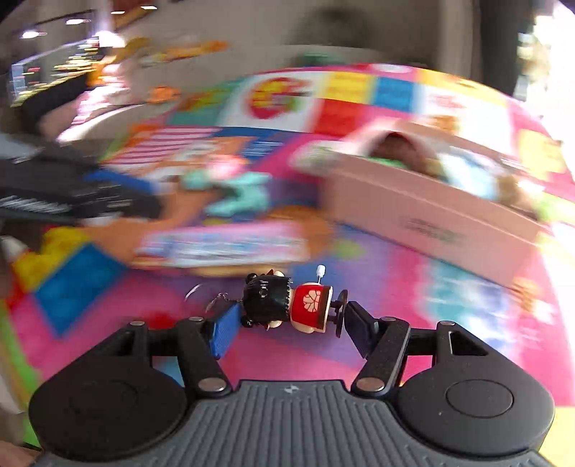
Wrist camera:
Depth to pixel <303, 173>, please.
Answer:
about 0.334 meters
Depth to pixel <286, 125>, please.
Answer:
about 0.491 meters
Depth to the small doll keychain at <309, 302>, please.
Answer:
about 0.120 meters
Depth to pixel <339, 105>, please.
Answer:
about 0.471 meters
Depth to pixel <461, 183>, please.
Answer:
about 0.192 meters
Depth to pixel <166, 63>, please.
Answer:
about 1.328 meters
